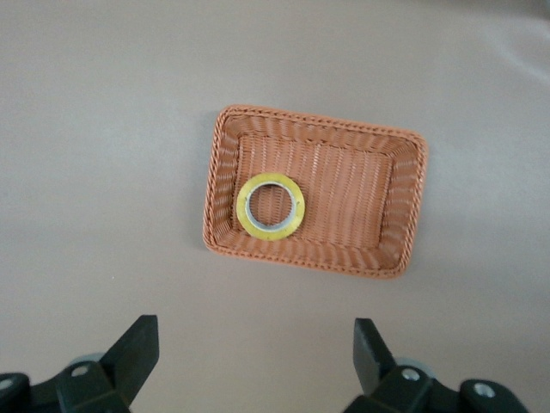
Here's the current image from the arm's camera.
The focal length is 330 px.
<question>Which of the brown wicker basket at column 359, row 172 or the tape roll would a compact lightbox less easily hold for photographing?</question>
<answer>the brown wicker basket</answer>
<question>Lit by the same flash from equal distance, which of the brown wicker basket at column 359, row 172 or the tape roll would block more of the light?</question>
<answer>the brown wicker basket</answer>
